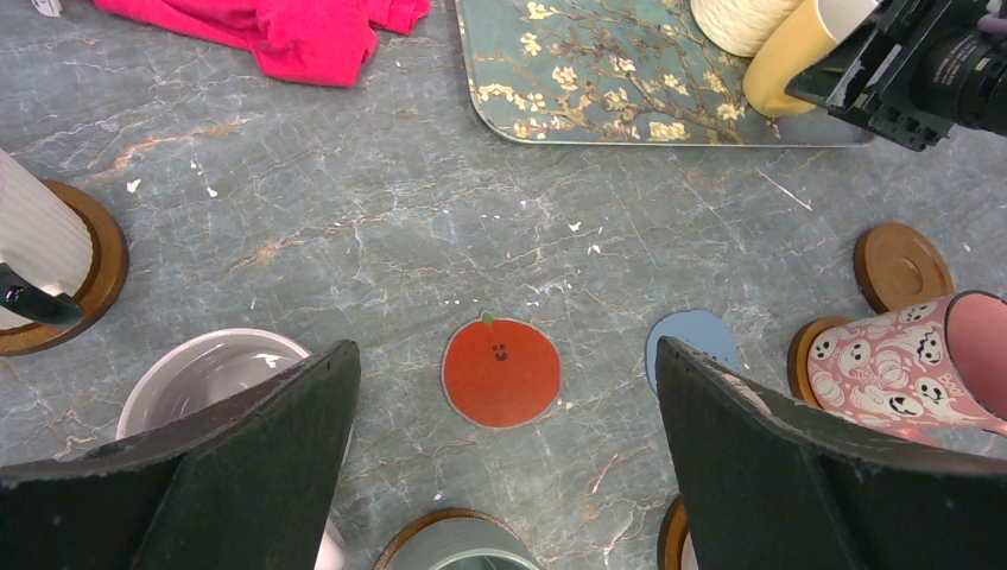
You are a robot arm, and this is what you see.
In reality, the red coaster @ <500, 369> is 0.086 m wide.
